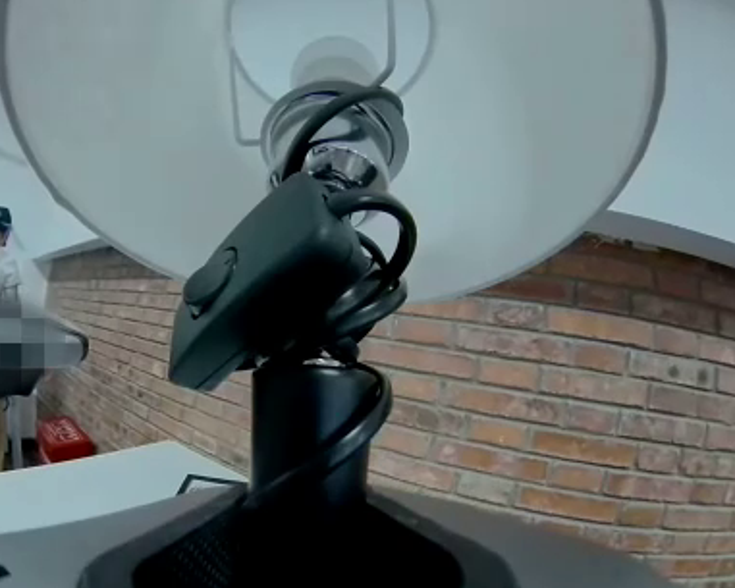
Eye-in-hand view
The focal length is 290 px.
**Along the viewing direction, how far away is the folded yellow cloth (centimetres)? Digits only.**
No folded yellow cloth in view

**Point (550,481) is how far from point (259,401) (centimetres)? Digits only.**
64.2

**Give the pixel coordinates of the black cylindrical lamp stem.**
(309,430)

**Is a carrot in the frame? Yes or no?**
No

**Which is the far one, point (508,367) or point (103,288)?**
point (103,288)

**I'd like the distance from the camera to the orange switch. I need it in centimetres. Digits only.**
No orange switch in view

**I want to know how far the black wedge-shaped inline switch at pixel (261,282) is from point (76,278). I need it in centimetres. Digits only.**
186.6

